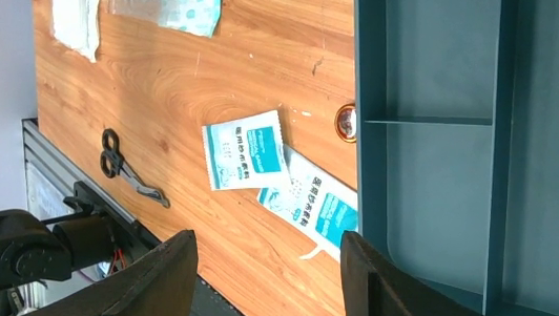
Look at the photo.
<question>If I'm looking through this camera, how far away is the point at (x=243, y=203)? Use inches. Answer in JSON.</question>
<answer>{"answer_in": 15.7}</answer>
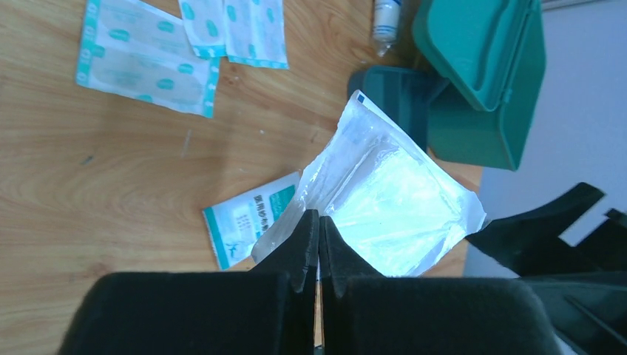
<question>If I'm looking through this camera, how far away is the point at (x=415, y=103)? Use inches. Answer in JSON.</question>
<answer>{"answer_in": 18.4}</answer>
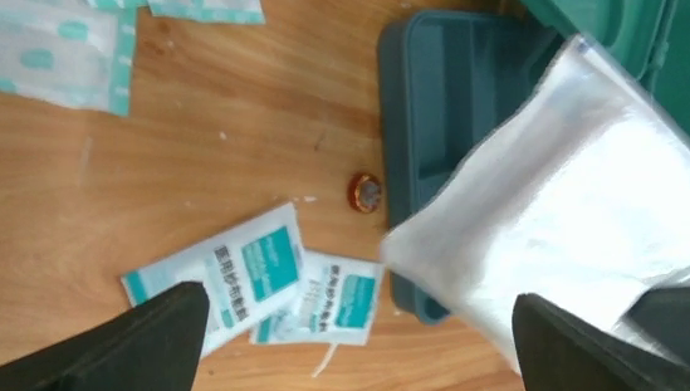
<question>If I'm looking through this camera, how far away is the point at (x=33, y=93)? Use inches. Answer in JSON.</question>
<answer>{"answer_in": 8.8}</answer>
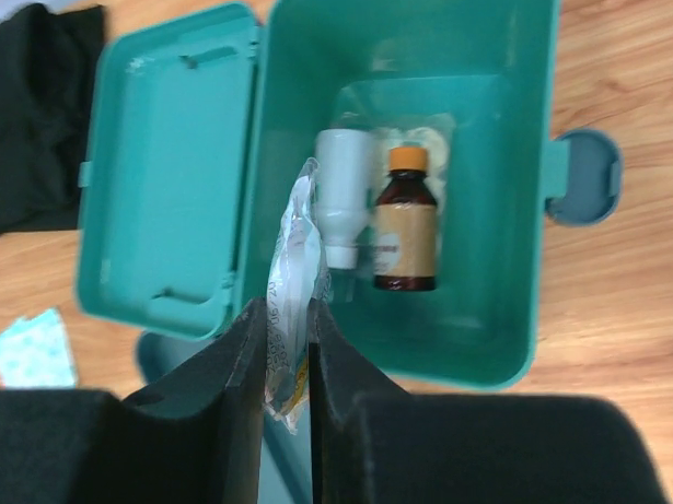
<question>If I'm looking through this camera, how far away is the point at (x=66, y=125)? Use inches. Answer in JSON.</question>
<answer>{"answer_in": 17.2}</answer>
